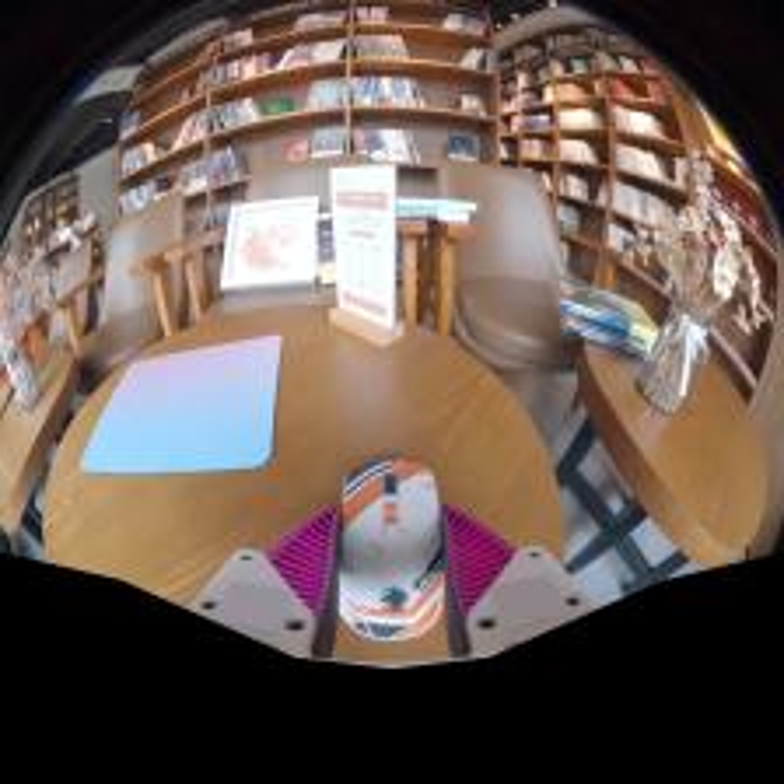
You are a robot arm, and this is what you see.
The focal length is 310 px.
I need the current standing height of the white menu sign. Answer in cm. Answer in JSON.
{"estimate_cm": 20.0}
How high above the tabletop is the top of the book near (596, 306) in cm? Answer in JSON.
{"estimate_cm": 4.8}
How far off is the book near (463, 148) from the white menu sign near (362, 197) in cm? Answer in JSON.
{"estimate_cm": 173.4}
